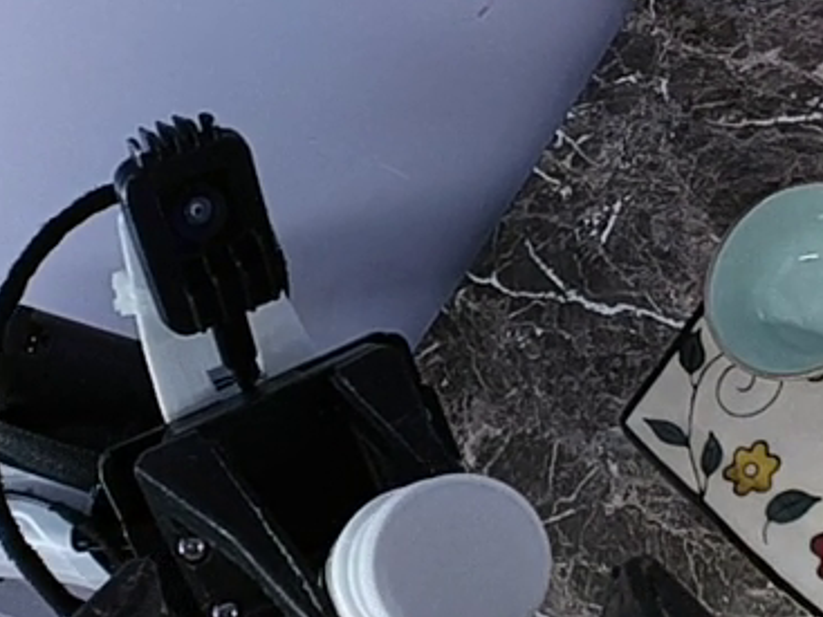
> If each half of the frame held a separate inventory, which half's inventory, left or right, would contain the teal bowl at column 803, row 270?
Options: right | left
right
> Would telling the robot to swing its gripper rightward in the camera frame send it away from it or toward it, with respect to the floral square tile at column 803, row 465?
Options: toward it | away from it
toward it
